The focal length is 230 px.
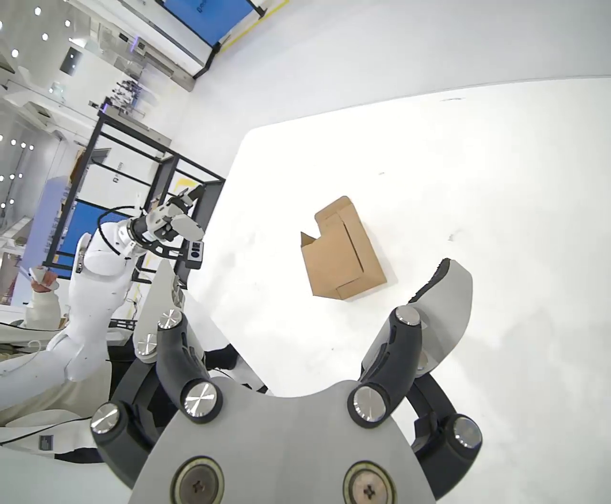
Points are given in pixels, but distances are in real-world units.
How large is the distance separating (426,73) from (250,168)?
108.9 centimetres

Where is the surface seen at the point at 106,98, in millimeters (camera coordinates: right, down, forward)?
(-3077, -2418, 3556)

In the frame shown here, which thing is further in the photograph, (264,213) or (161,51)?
(161,51)

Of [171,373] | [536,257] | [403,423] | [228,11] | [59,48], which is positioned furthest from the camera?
[59,48]

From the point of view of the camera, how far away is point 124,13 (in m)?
2.765

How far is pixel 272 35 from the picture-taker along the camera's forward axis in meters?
2.446

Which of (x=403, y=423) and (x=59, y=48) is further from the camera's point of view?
(x=59, y=48)

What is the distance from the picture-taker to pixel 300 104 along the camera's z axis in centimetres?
173.9

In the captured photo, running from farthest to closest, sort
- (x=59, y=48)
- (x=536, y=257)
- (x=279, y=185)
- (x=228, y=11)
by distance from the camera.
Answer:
1. (x=59, y=48)
2. (x=228, y=11)
3. (x=279, y=185)
4. (x=536, y=257)

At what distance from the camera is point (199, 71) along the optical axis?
3.726 meters

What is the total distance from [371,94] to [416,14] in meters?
0.552

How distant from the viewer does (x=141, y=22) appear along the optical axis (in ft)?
9.450

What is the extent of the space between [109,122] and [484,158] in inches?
57.65

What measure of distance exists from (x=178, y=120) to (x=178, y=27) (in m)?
1.337

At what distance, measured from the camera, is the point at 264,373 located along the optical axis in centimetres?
46.0

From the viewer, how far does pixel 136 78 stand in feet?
12.949

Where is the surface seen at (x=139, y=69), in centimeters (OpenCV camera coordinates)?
(-275.6, -313.5, 386.1)

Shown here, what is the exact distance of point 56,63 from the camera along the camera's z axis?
3.369 meters

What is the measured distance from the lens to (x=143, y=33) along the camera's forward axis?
3.070 m

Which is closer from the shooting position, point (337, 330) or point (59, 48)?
point (337, 330)

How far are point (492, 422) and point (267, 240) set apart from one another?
0.486 meters

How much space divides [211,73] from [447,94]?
14.198 ft

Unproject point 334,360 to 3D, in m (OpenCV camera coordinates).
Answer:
(0.064, 0.185, 0.366)
